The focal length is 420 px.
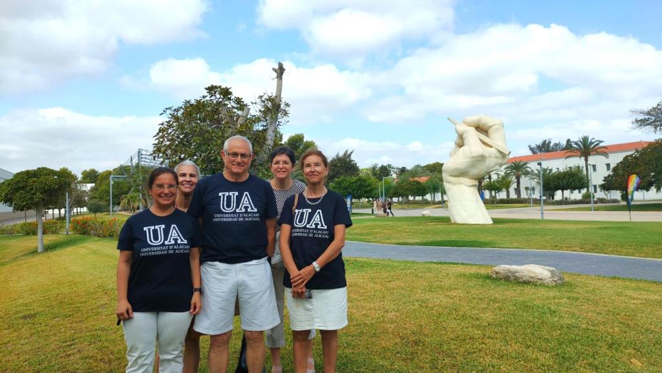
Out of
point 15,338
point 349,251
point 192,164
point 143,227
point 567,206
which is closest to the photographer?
point 143,227

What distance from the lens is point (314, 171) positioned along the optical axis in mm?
2863

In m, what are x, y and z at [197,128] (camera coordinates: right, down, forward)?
(-1.59, -0.69, 5.02)

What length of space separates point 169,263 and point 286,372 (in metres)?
1.55

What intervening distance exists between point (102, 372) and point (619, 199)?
70.7 m

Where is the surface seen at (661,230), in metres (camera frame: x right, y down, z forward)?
(11.09, 1.49, 14.16)

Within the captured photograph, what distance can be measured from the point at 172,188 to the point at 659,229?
17.3 meters

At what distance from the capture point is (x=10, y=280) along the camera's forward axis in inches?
380

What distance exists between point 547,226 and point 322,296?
53.7ft

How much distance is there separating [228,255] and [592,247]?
1094 centimetres

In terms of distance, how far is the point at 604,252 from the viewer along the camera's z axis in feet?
33.1

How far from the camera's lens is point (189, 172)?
9.86ft

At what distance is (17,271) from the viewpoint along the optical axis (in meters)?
11.2

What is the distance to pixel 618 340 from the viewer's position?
3.94 m

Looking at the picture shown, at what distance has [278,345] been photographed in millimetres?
3391

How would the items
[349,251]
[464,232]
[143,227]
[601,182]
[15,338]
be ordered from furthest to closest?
1. [601,182]
2. [464,232]
3. [349,251]
4. [15,338]
5. [143,227]

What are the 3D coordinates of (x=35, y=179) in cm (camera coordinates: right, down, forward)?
(-1090, -25, 1559)

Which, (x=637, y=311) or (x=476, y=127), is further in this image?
(x=476, y=127)

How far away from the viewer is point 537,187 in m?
63.3

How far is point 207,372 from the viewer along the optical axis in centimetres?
353

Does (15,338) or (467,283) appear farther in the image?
(467,283)

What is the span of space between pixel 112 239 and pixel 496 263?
535 inches

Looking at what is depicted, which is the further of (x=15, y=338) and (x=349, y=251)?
(x=349, y=251)
